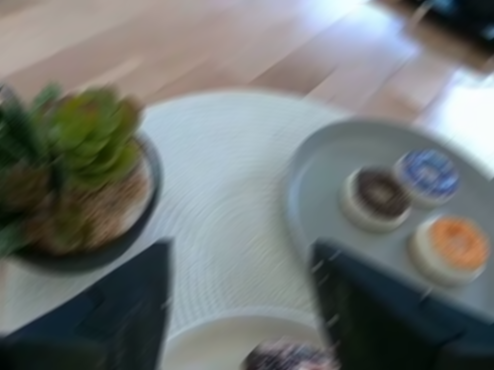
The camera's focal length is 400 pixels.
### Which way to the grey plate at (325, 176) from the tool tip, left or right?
right

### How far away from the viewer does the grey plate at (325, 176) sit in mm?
326

